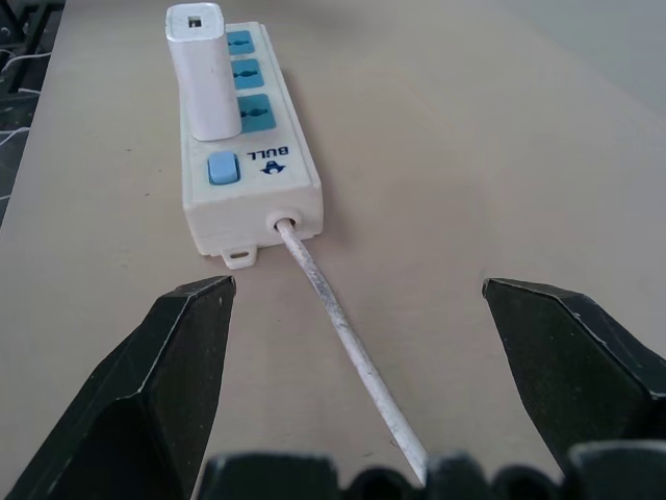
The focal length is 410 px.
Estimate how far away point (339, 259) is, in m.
0.203
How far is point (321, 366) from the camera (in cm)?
16.3
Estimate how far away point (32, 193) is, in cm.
22.5
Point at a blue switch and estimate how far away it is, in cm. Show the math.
Pixel: (222, 169)
Opposite edges: (207, 170), (238, 166)
Span in pixels = sqrt((238 - 207)**2 + (170 - 166)**2) = 31 px
Real span ~ 1.3 cm
Distance = focal length * real span / span in pixels = 410 * 1.3 / 31 = 17.2 cm
